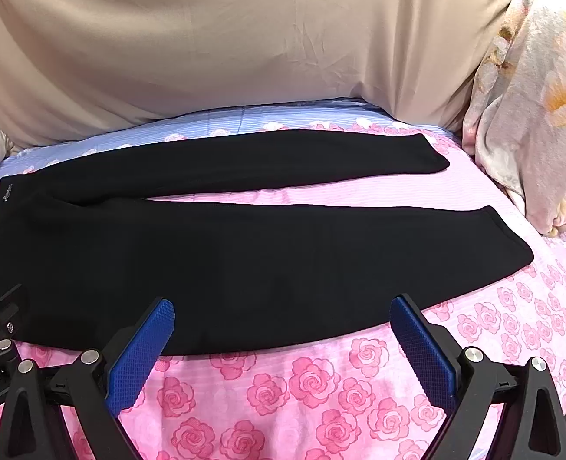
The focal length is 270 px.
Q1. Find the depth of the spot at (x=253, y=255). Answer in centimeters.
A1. I'd say 23.0 centimeters.

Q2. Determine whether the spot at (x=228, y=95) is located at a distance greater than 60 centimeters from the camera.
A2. No.

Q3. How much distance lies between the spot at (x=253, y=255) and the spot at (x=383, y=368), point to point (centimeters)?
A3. Somewhere around 14.1 centimeters.

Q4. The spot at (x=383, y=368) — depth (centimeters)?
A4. Its depth is about 16.2 centimeters.

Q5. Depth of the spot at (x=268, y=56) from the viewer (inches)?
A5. I'd say 13.4 inches.

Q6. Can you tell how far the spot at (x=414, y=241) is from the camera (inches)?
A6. I'd estimate 9.6 inches.

